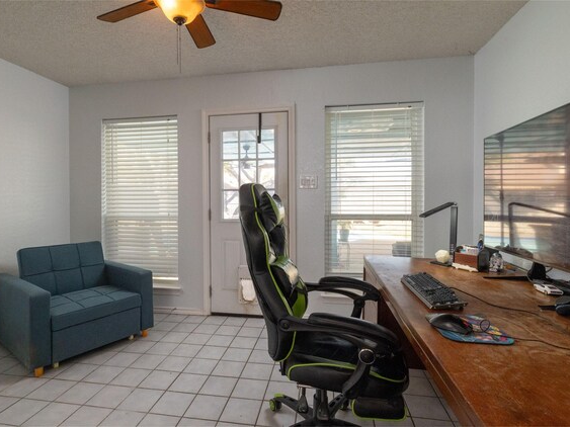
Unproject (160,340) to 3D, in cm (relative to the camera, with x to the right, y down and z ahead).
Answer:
(-109, 111, 246)

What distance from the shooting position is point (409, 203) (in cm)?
271

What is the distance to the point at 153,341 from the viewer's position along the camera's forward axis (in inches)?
96.3

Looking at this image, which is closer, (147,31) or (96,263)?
(147,31)

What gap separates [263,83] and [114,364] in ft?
8.98

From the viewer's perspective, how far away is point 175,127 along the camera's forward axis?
301 centimetres

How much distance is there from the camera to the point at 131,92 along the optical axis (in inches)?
119

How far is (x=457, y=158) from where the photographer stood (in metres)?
2.60

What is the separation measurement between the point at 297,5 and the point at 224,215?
1.88m

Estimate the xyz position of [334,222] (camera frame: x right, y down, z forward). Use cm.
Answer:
(49, 9, 283)

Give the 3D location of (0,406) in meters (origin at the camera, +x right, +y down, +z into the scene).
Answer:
(-1.68, 1.14, 1.66)

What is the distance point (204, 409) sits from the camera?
1.65m

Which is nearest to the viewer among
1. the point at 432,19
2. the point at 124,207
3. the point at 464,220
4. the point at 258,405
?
the point at 258,405

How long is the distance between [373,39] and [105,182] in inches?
118

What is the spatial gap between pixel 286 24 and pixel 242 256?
204cm

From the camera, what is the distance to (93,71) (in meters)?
2.76

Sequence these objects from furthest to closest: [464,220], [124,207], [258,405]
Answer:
[124,207] > [464,220] > [258,405]

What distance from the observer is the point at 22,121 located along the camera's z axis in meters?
2.70

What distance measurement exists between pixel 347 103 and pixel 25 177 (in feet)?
10.5

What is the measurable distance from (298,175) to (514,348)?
2.15 m

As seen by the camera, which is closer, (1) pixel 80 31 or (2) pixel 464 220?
(1) pixel 80 31

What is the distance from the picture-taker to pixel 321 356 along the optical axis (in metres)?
1.24

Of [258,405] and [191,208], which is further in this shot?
[191,208]
